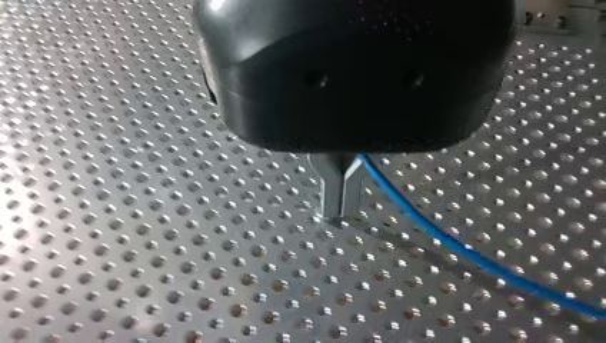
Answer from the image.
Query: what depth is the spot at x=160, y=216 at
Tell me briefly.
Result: Roughly 29.9 cm.
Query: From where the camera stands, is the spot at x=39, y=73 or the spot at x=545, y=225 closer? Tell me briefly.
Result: The spot at x=545, y=225 is the nearer one.
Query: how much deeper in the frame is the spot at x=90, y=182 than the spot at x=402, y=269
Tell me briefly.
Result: Close to 4.5 cm.
